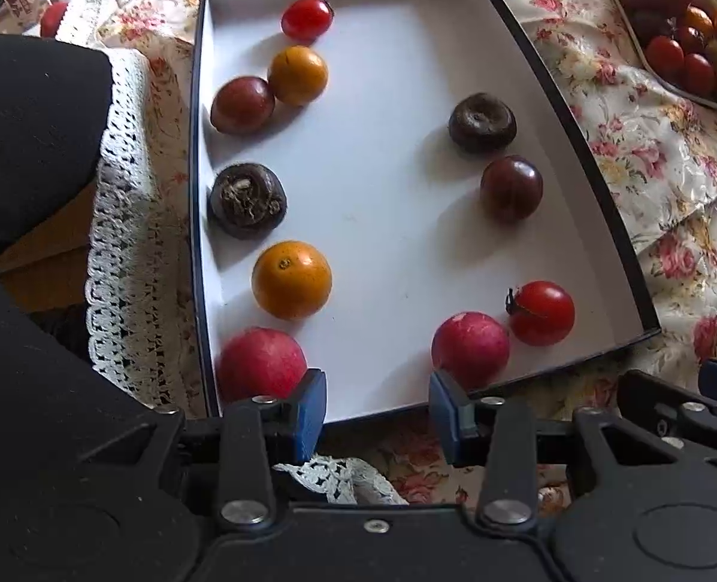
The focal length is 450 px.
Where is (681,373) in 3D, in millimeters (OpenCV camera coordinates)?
(161, 43, 179)

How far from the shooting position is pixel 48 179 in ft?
0.570

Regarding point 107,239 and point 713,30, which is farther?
point 713,30

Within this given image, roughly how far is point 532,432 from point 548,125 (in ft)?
0.710

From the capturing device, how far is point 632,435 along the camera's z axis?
7.5 cm

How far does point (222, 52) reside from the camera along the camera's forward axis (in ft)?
0.916

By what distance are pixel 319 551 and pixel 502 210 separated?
203 mm

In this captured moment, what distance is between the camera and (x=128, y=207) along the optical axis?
0.705ft

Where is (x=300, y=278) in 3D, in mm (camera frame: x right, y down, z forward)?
(-25, -5, 193)

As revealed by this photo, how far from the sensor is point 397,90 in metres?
0.265

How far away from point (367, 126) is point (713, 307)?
0.735 ft

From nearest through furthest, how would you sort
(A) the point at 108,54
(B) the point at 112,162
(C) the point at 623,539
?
(C) the point at 623,539
(B) the point at 112,162
(A) the point at 108,54

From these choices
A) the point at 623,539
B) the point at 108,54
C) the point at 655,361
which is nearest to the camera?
the point at 623,539

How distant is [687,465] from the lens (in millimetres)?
59

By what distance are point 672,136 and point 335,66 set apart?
9.04 inches

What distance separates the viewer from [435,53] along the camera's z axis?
0.277 meters

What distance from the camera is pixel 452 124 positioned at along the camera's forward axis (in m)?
0.243

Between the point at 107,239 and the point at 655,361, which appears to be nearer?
the point at 655,361

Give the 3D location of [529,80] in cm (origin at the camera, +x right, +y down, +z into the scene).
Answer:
(10.7, -13.3, 24.6)

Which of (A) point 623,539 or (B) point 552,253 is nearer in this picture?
(A) point 623,539

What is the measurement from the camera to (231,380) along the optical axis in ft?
0.592

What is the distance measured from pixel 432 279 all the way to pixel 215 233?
0.377 feet

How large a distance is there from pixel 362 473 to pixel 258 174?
0.151 metres
